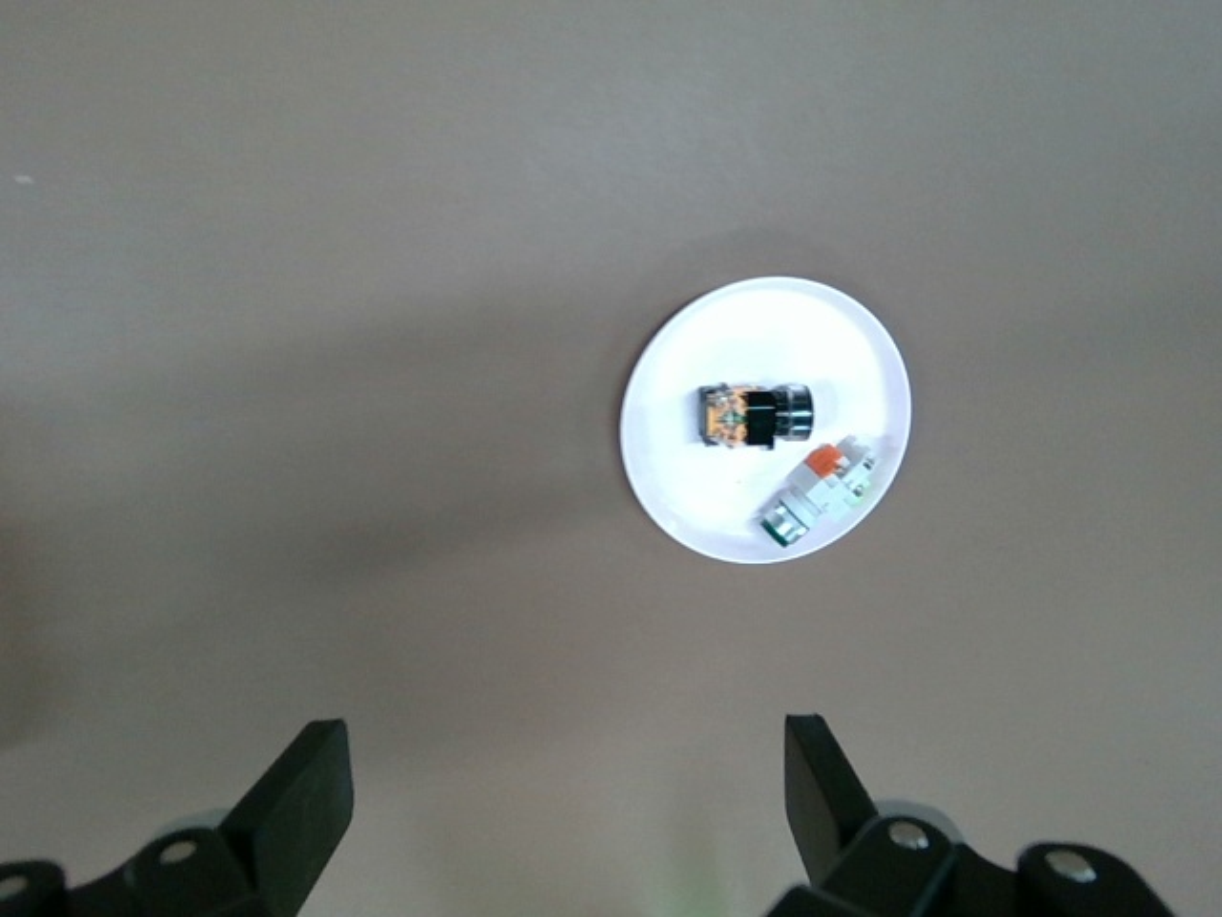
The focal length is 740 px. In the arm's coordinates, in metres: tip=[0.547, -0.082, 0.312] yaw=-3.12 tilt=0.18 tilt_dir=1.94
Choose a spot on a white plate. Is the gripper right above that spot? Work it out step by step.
White plate: pixel (766, 329)
Going straight down, the gripper lands at: (560, 414)
Offset right in the image ~ 0.130 m
Offset up in the image ~ 0.050 m
Image right, in the arm's axes = (cos(yaw), sin(yaw)) = (cos(-3.12), sin(-3.12)) = (-1.000, -0.022)
Image up, in the arm's axes = (-sin(yaw), cos(yaw)) = (0.022, -1.000)
Move = offset right * image right + offset up * image up = 0.130 * (-1.000, -0.022) + 0.050 * (0.022, -1.000) = (-0.129, -0.053) m
New position = tip + move = (0.547, -0.082) + (-0.129, -0.053) = (0.418, -0.135) m
Distance to move = sqrt((-0.129)**2 + (-0.053)**2) = 0.139 m
Lined up (within 0.02 m)? 0.139 >= 0.02, so no
